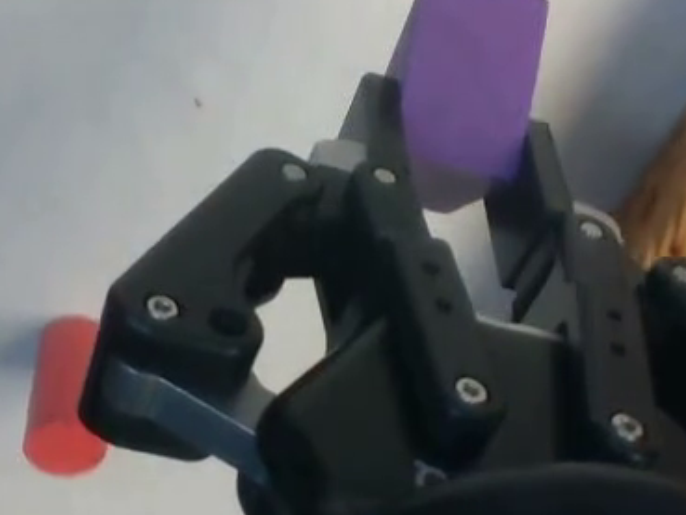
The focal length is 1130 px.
Are the camera and the surface at 512,17 less than 0.11 m apart? Return JSON.
=> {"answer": false}
Is the camera more than 0.1 m away from the purple block? Return JSON.
=> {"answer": true}
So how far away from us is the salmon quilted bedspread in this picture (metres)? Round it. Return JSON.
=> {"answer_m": null}
